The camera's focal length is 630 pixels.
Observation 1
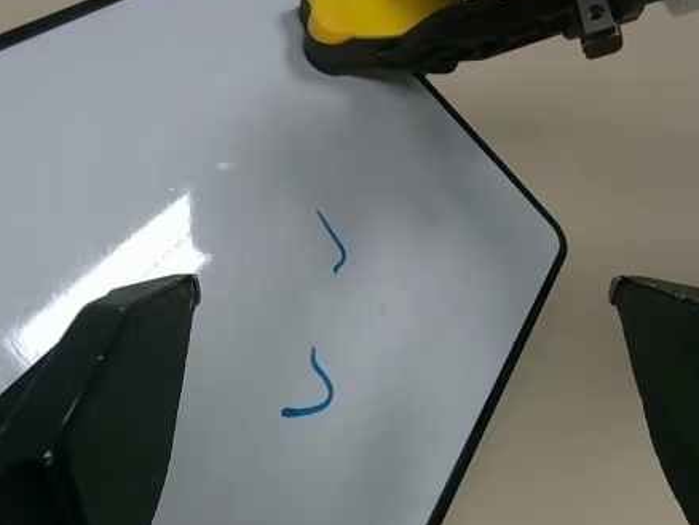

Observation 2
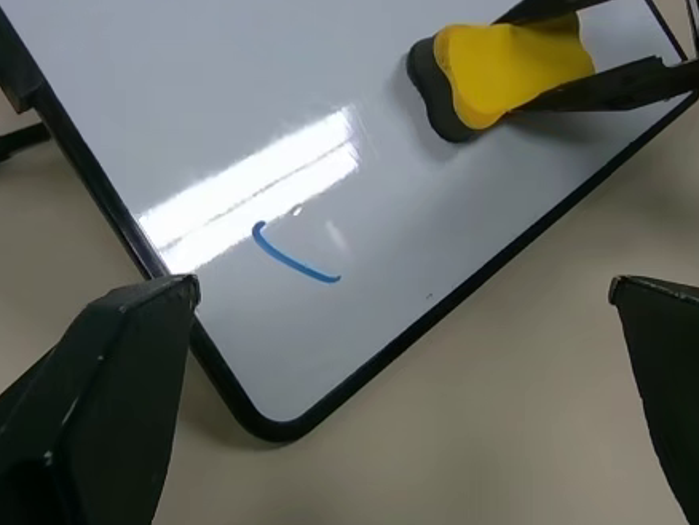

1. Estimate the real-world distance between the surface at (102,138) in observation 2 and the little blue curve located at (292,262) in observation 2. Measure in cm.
5.9 centimeters
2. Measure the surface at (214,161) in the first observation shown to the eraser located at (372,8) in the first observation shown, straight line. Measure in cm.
9.0 centimeters
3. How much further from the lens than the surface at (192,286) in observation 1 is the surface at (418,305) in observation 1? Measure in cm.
13.7 centimeters
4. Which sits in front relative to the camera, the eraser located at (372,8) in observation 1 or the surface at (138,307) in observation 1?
The surface at (138,307) in observation 1
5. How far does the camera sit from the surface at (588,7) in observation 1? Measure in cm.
20.1 centimeters
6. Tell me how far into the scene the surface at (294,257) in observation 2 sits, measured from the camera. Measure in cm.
17.6 centimeters
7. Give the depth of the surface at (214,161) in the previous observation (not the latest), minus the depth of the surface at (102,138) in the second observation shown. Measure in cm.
5.4 centimeters
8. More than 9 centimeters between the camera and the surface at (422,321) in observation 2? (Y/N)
Y
